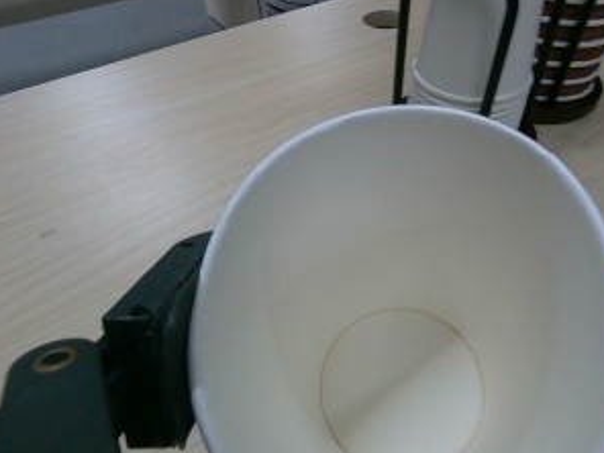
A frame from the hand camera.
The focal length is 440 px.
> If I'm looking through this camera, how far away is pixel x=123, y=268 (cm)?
Roughly 26.0 cm from the viewpoint.
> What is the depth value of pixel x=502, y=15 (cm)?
Depth: 21.2 cm.
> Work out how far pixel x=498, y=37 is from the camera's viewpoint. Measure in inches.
Depth: 8.3 in.
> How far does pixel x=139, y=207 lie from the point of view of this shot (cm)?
29.4 cm or so.
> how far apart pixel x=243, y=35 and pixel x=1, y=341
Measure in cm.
About 34.9 cm.
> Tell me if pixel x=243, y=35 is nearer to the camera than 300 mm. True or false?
false
